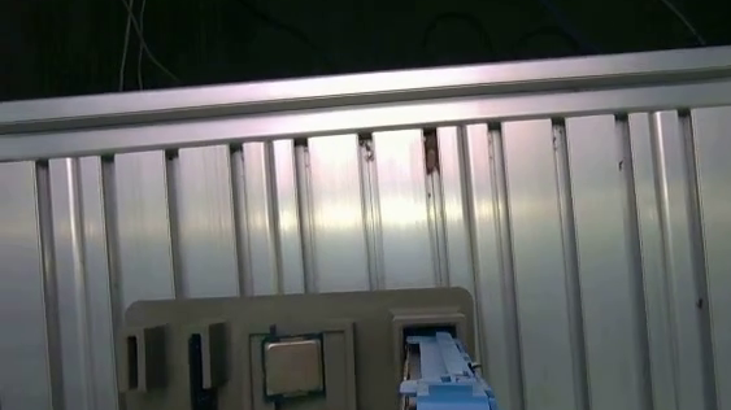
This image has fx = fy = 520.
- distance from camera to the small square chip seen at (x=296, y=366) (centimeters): 29.7
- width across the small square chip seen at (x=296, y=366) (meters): 0.032
